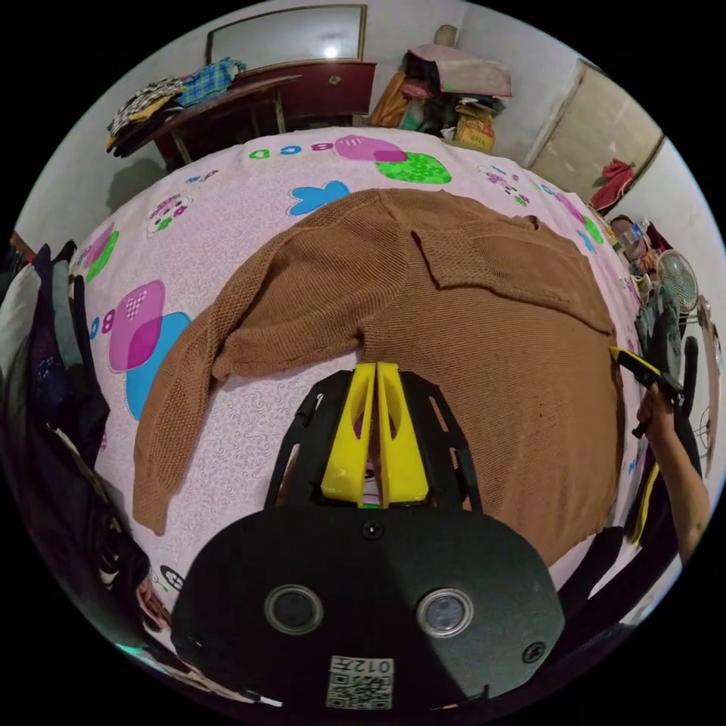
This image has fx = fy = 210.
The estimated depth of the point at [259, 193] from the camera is 24.1 cm.
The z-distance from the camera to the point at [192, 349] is 16.5 cm.
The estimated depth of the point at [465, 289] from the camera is 22.1 cm.
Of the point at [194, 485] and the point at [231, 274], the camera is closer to the point at [194, 485].
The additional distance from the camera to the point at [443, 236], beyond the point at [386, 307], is 3.0 cm.
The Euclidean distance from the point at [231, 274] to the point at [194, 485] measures 24.1 cm.
